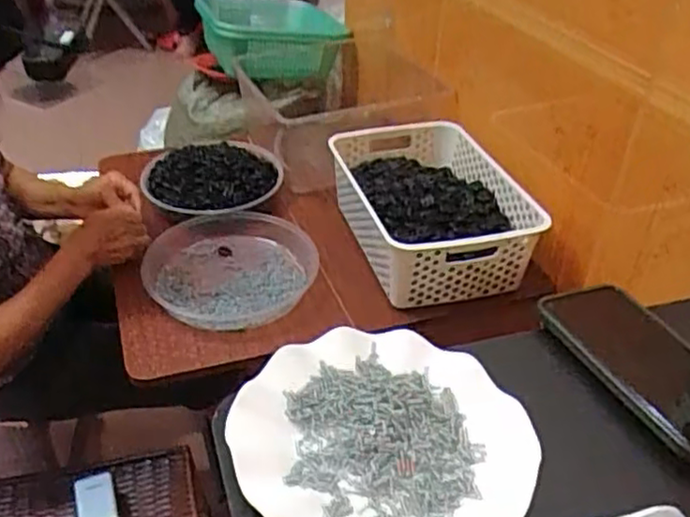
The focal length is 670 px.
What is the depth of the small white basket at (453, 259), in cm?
94.4
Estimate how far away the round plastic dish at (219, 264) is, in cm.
92.5
